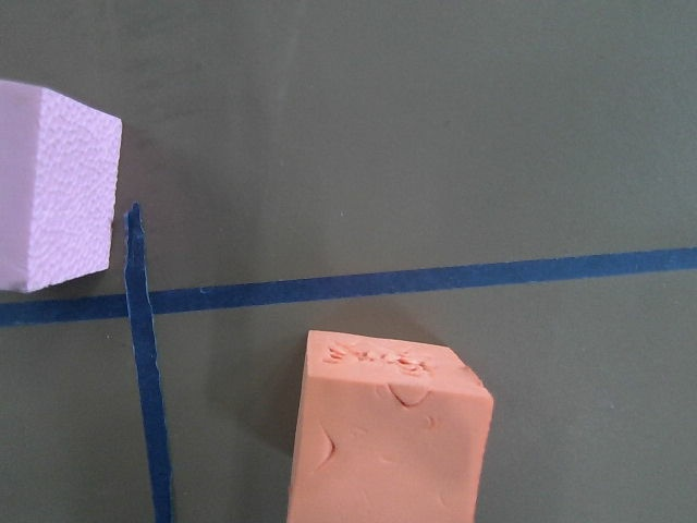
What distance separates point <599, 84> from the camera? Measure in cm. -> 21.3cm.
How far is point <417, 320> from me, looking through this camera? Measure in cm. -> 21.9cm.
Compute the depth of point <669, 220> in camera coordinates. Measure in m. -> 0.222m.
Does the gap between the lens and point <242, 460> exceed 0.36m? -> No.
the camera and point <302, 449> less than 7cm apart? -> No.
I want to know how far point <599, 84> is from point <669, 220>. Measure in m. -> 0.067m.
